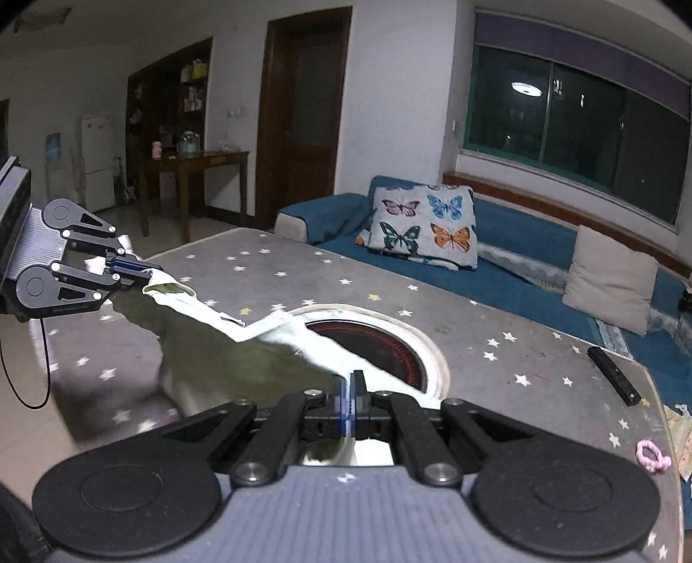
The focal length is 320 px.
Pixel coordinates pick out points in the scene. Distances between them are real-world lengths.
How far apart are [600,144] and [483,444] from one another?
2916mm

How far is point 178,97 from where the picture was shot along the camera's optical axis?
2.969 m

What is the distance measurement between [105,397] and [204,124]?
340.0cm

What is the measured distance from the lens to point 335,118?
2.126 meters

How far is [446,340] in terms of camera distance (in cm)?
52.7

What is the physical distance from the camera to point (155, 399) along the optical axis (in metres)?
0.347

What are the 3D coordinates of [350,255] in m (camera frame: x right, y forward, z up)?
(0.023, 1.676, 0.232)

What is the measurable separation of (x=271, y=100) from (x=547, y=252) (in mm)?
2459

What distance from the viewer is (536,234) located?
1639 millimetres

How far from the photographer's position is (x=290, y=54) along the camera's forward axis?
2250 millimetres

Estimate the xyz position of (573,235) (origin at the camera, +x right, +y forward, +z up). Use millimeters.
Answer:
(1334, 1510, 373)

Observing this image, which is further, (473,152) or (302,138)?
(302,138)

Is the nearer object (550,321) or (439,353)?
(439,353)

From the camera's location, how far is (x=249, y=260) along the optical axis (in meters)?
0.740

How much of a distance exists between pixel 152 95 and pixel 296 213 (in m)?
3.725

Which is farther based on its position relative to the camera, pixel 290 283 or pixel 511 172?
pixel 511 172

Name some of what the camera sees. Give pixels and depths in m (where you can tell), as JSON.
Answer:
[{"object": "round inset plate", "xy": [381, 347], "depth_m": 0.507}, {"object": "pink hair tie", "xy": [652, 456]}, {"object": "blue sofa", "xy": [519, 277], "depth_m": 1.702}, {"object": "black remote", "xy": [613, 376], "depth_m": 0.435}, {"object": "butterfly pillow", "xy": [422, 225], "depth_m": 1.690}]

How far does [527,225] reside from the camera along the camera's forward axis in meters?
1.653
